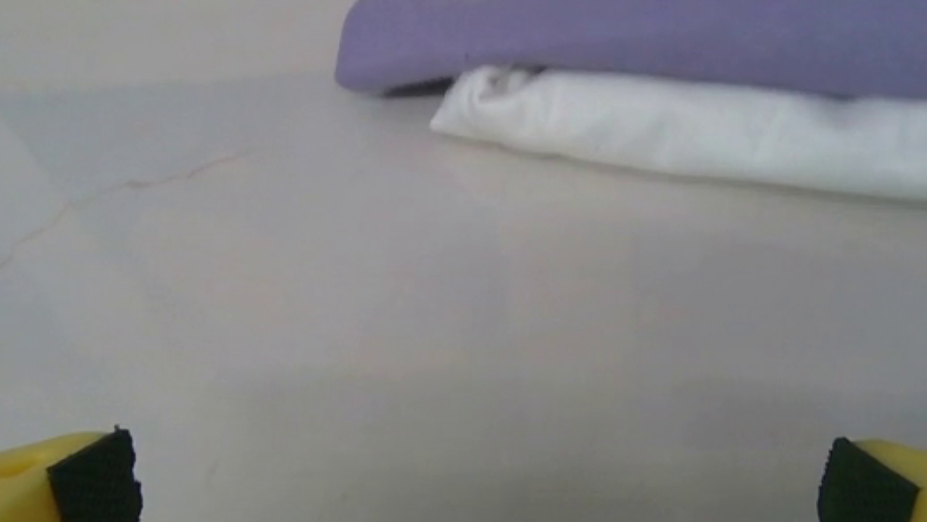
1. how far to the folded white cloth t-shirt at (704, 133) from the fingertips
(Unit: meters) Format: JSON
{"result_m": 0.155}
